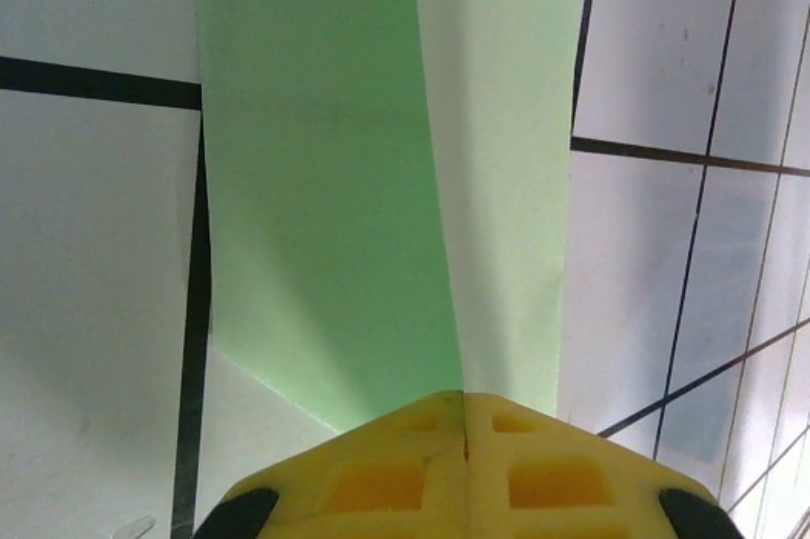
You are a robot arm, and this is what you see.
Report fingertip-to-paper near [328, 136] range. Report lengths in millimeters.
52 millimeters.
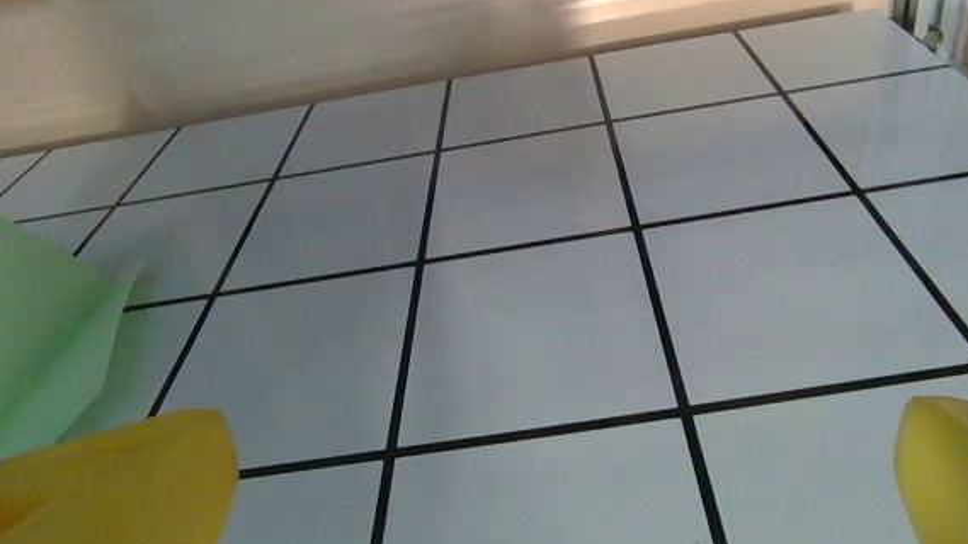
Report fingertip-to-green paper near [53, 339] range. Report lengths in millimeters.
294 millimeters.
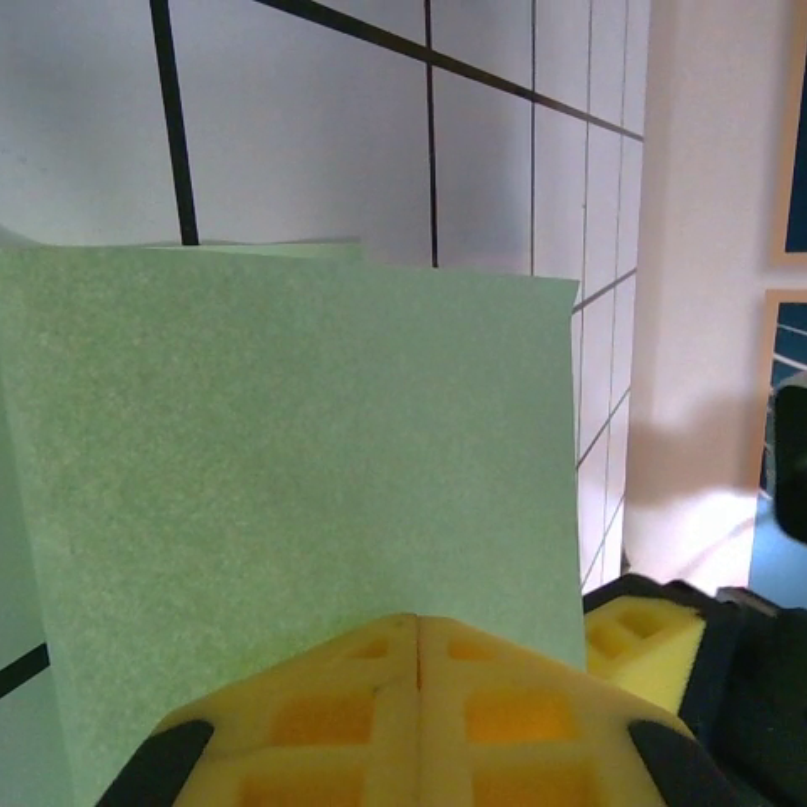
Report fingertip-to-paper near [286, 486] range. Report lengths in millimeters.
29 millimeters.
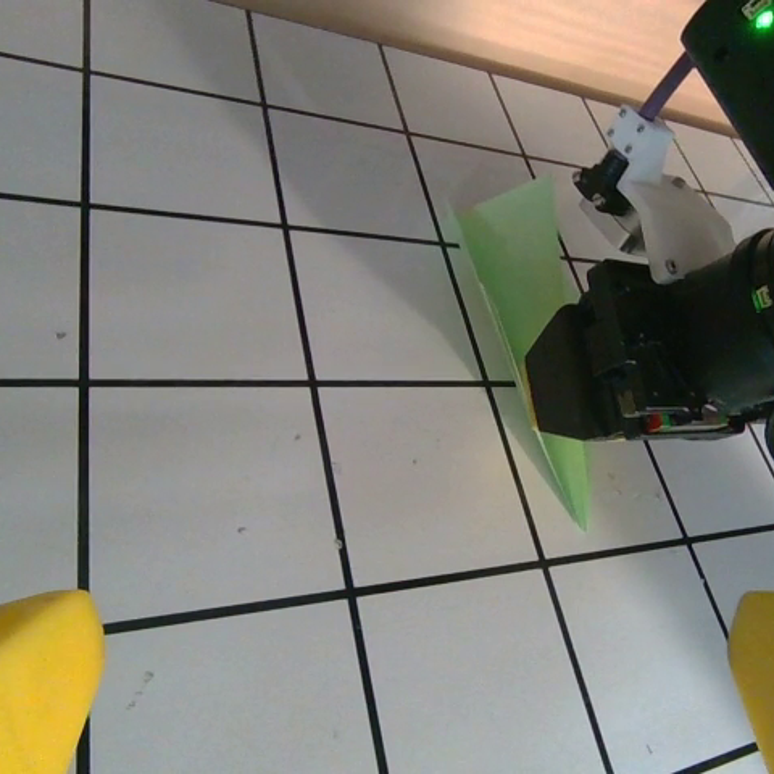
Report fingertip-to-plane near [524, 274] range. Report lengths in millimeters.
308 millimeters.
